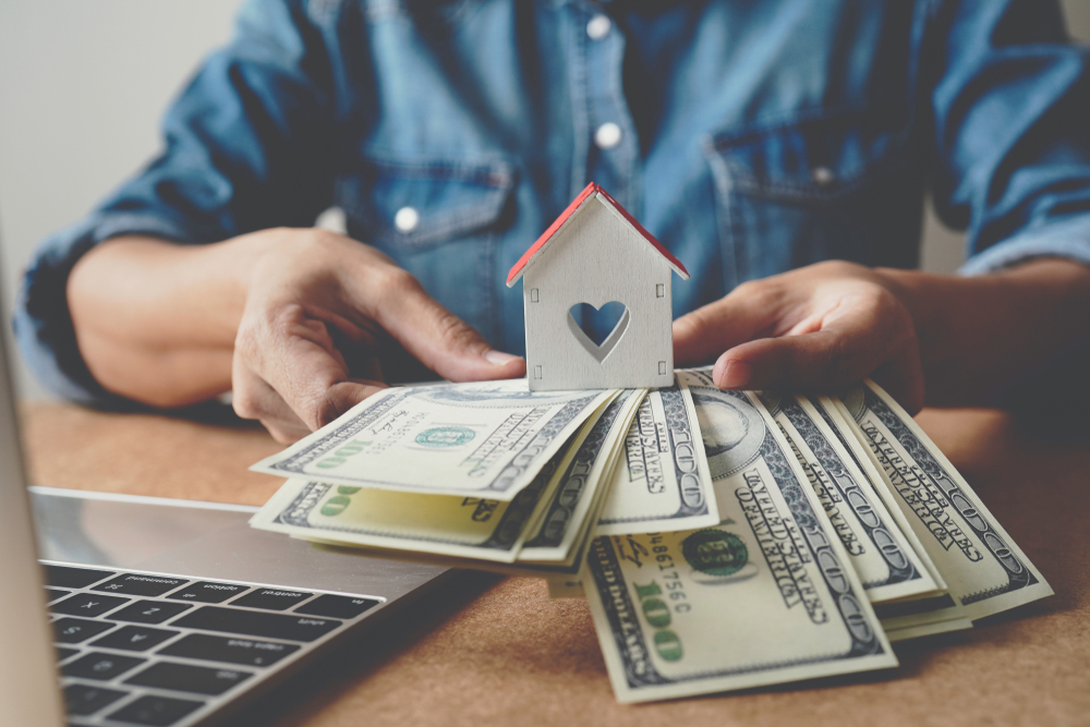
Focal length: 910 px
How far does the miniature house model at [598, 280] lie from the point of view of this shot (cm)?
28.1 centimetres

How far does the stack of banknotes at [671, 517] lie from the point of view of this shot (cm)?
22.6 centimetres

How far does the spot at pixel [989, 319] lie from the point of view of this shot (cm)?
38.4 centimetres

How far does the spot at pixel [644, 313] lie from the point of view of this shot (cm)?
28.4 centimetres

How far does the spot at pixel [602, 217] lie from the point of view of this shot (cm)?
27.5 centimetres

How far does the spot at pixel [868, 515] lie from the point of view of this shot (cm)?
24.4 centimetres

